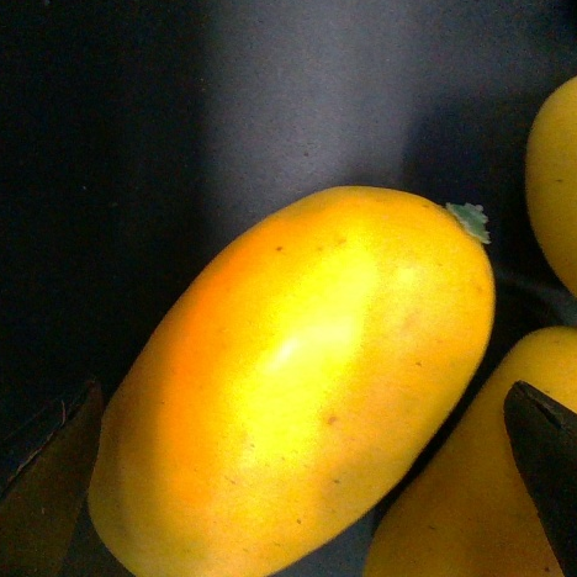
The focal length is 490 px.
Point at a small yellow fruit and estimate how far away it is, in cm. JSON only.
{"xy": [302, 372], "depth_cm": 8.3}
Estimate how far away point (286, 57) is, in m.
0.13
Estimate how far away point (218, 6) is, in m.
0.12
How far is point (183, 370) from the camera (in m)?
0.09
